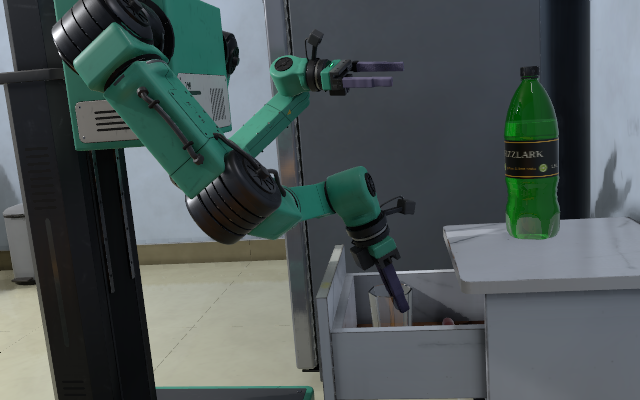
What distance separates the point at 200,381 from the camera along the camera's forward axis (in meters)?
1.808

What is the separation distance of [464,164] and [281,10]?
1.959 feet

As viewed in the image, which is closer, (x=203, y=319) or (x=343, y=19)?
(x=343, y=19)

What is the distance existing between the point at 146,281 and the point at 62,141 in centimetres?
209.6

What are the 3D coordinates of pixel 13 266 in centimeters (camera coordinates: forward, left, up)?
(299.7, 150.5, -32.7)

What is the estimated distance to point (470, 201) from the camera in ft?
5.057

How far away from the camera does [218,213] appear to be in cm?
69.8

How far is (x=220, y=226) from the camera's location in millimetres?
705

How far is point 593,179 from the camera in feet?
4.935

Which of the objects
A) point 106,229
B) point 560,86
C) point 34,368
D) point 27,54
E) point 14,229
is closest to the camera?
point 27,54

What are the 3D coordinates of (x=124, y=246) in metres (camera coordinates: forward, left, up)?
(1.035, 0.332, -0.079)

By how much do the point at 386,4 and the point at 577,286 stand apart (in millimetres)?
879

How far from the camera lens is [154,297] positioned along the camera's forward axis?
8.643 feet

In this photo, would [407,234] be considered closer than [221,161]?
No

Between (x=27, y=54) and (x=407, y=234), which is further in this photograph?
(x=407, y=234)

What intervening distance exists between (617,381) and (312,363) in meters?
0.926

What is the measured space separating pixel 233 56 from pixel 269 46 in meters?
0.448

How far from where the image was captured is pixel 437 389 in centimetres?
95.8

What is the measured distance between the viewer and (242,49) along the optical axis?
9.567 feet

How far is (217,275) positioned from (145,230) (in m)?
0.534

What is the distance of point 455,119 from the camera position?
4.953 ft

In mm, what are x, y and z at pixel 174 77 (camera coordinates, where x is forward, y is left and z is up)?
(744, 177, 149)

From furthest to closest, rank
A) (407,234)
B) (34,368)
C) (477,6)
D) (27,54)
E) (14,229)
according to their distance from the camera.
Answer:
(14,229)
(34,368)
(407,234)
(477,6)
(27,54)
